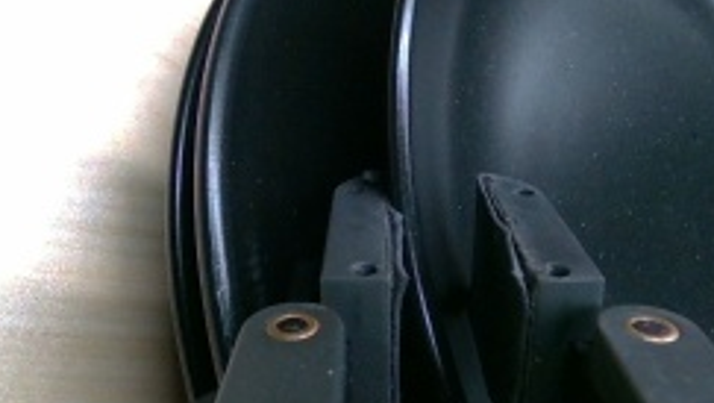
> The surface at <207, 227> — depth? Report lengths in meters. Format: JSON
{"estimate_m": 0.085}
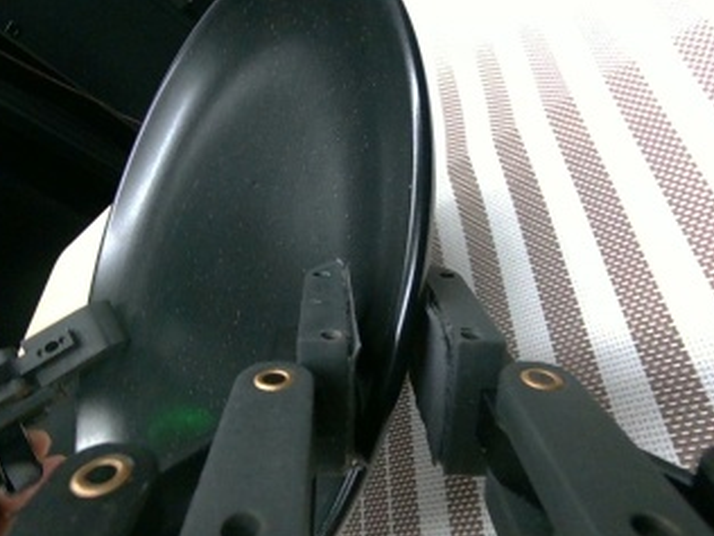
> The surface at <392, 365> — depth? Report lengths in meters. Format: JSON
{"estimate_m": 0.086}
